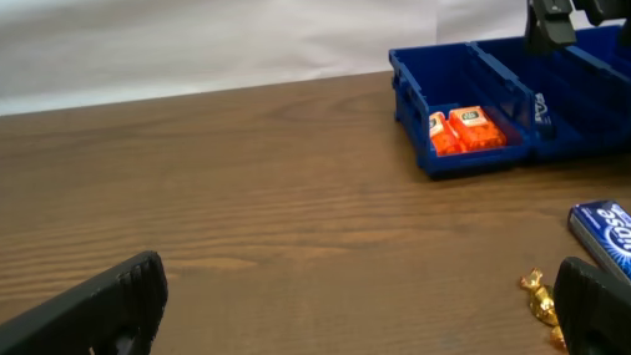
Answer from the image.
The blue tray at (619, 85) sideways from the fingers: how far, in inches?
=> 9.3 right
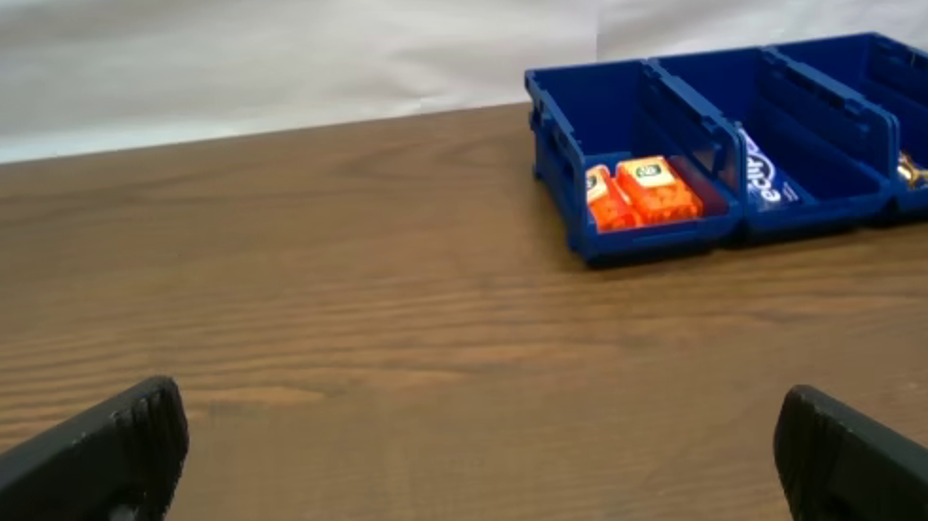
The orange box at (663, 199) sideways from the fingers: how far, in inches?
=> 4.3 right
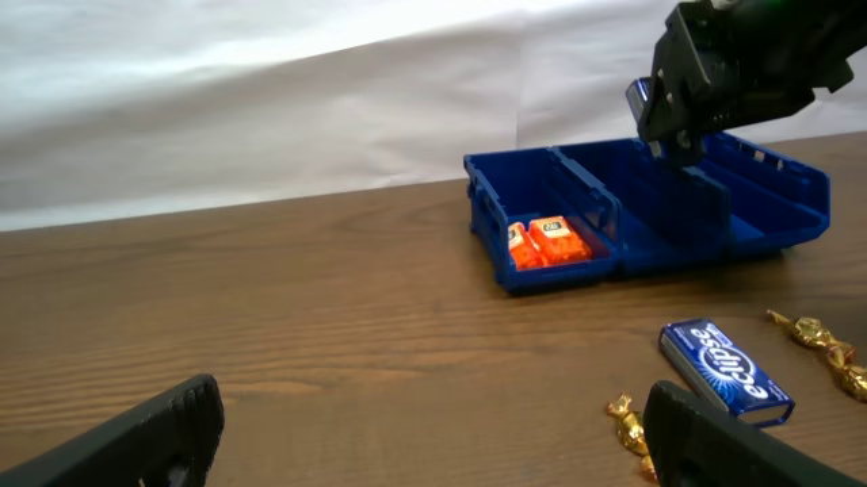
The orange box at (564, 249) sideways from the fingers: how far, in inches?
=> 4.3 right
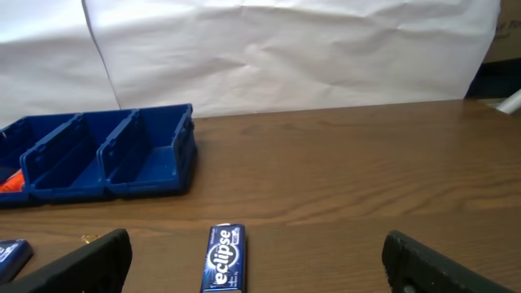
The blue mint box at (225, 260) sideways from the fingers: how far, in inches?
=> 1.4 left
